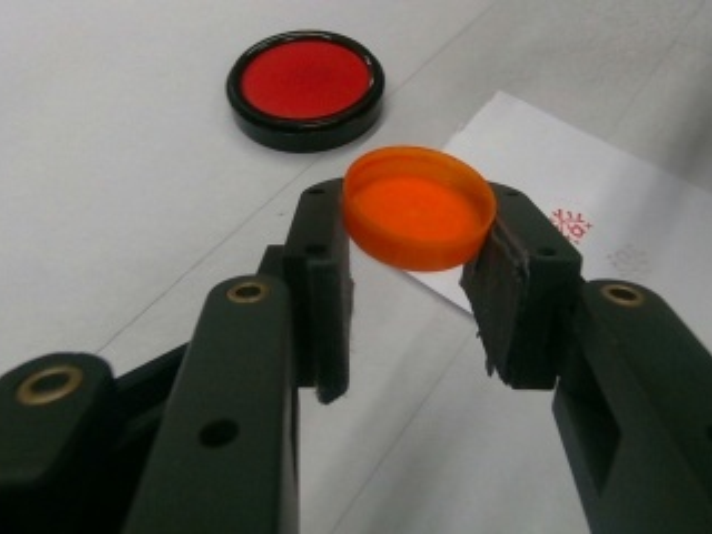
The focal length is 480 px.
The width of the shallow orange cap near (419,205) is 2.5 centimeters.
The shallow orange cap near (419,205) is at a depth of 8.0 centimeters.
